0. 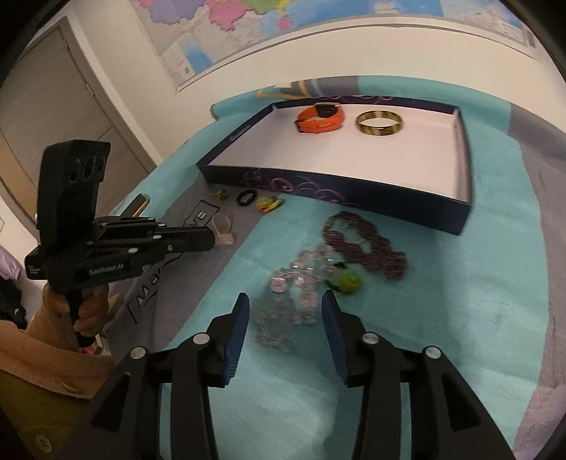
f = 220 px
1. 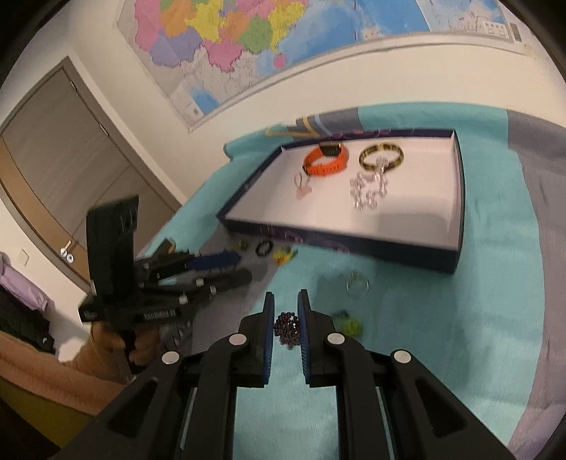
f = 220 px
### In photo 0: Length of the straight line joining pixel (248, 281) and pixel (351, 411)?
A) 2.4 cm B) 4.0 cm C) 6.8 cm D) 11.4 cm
D

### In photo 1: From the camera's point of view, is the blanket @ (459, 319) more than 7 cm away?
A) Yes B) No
A

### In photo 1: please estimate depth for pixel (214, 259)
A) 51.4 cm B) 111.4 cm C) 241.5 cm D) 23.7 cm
D

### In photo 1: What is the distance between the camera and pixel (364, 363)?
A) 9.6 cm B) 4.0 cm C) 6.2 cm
C

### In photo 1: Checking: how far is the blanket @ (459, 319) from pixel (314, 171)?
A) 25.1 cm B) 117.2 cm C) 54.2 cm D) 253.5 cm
A

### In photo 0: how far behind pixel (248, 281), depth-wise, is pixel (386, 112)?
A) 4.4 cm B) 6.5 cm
B

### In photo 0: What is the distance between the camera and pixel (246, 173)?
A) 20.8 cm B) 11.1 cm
A

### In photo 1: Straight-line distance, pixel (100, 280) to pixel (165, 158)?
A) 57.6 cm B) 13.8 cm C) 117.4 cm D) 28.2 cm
C

